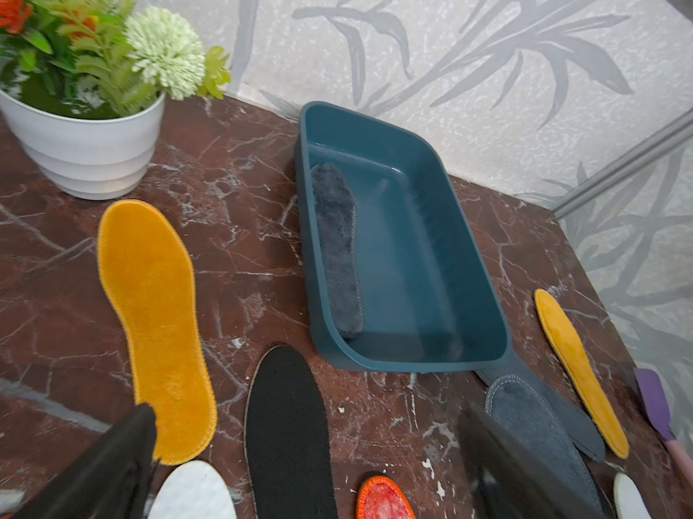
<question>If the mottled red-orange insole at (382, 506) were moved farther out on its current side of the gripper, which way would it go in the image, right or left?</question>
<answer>right</answer>
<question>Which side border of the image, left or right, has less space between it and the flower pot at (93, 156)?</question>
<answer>left</answer>
